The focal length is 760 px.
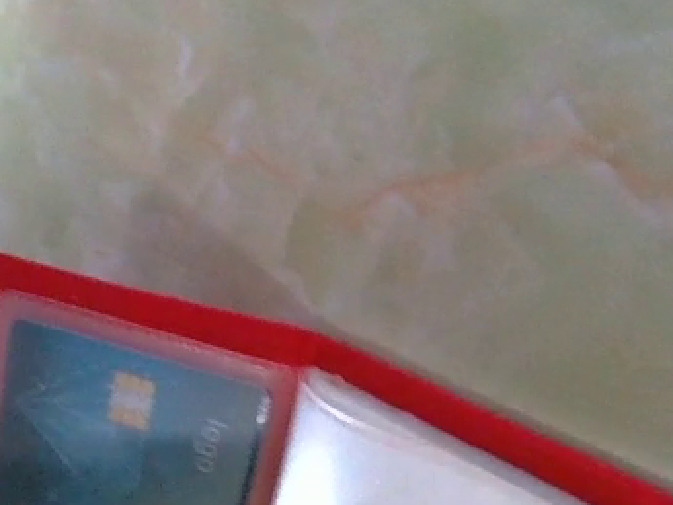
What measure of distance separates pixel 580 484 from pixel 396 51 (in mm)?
78

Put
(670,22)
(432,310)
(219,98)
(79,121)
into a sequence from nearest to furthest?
(670,22)
(432,310)
(219,98)
(79,121)

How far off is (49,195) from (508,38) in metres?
0.122

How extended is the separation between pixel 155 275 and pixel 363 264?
0.182 feet

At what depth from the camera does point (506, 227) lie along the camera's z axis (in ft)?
0.411

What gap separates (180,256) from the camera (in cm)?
16.6

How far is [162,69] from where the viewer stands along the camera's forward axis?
0.166 metres

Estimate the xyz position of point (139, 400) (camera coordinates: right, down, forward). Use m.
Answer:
(-0.038, 0.029, 0.146)

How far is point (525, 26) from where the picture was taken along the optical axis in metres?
0.122

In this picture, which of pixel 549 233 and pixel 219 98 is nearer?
pixel 549 233

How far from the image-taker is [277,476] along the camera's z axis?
0.476ft

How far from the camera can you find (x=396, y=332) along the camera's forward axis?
0.138 metres

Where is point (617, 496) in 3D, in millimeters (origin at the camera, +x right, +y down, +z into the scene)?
(42, 37, 115)

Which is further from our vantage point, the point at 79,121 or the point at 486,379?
the point at 79,121

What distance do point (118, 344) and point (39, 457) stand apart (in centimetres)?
3.3

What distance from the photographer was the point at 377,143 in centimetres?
13.8

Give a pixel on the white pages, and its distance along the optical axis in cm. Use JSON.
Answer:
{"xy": [445, 496], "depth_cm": 13.0}

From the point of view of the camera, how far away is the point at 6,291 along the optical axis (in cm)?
14.5
